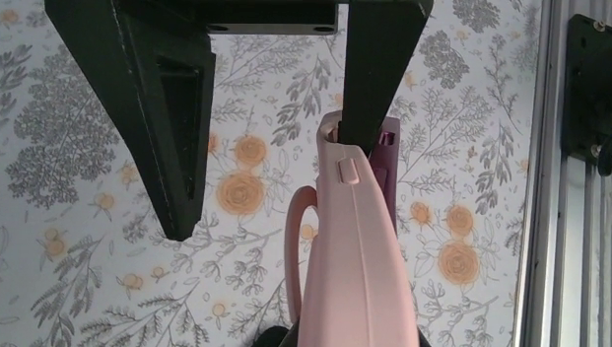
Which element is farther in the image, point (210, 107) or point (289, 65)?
point (289, 65)

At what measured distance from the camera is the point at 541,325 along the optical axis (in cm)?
36.2

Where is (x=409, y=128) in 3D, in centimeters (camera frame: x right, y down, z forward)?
(10.4, -4.5, 41.8)

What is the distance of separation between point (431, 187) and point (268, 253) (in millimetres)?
164

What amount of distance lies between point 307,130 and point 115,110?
0.28 m

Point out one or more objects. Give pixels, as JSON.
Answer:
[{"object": "purple phone", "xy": [388, 148]}]

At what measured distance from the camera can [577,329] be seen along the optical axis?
0.36 m

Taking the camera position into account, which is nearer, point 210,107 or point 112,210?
point 210,107

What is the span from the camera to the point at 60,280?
12.87 inches

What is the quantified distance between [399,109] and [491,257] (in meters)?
0.17

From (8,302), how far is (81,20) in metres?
0.29

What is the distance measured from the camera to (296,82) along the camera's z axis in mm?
417

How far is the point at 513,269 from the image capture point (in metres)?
0.38

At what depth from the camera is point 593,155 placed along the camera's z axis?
42.5cm

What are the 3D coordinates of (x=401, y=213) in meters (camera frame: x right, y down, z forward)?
(0.088, 0.037, 0.384)

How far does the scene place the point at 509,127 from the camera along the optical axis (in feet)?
1.43

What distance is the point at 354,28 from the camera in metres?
0.10

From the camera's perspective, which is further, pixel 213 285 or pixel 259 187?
pixel 259 187
